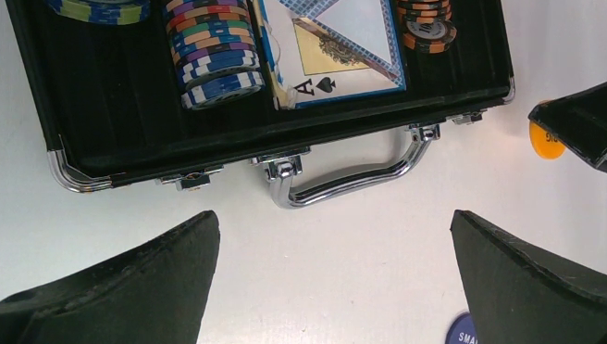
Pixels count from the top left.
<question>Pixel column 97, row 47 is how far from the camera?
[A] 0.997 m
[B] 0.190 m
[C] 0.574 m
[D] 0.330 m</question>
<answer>[B] 0.190 m</answer>
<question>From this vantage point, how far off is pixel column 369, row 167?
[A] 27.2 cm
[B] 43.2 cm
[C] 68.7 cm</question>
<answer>[A] 27.2 cm</answer>
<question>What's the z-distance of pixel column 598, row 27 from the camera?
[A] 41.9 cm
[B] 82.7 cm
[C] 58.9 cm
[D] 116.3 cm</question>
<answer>[A] 41.9 cm</answer>
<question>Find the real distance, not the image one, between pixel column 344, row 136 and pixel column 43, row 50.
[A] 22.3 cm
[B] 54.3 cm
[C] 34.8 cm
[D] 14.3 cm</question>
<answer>[D] 14.3 cm</answer>
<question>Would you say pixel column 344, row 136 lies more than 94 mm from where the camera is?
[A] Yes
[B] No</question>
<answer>[A] Yes</answer>
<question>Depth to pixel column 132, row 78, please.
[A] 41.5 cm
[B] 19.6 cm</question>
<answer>[B] 19.6 cm</answer>
